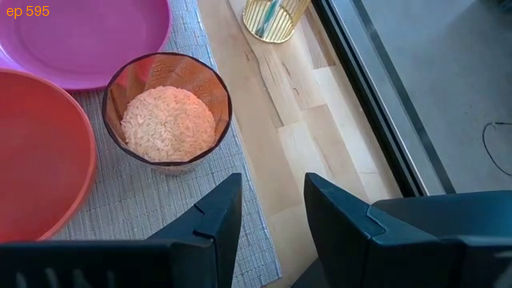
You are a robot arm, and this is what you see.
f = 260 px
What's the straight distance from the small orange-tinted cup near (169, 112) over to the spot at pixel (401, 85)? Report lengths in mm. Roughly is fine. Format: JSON {"answer_mm": 1739}
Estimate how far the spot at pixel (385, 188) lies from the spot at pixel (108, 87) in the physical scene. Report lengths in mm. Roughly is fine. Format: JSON {"answer_mm": 341}
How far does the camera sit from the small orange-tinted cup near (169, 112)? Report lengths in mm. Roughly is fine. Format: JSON {"answer_mm": 218}
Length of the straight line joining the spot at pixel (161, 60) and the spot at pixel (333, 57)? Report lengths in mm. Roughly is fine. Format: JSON {"answer_mm": 278}
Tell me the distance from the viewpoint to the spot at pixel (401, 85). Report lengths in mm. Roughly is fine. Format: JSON {"answer_mm": 1605}
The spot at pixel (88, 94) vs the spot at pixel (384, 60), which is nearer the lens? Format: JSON {"answer": "spot at pixel (88, 94)"}
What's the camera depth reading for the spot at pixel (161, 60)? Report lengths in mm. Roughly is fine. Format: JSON {"answer_mm": 204}
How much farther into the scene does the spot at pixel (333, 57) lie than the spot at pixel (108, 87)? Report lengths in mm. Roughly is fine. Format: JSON {"answer_mm": 212}
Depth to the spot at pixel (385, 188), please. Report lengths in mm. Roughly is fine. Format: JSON {"answer_mm": 348}
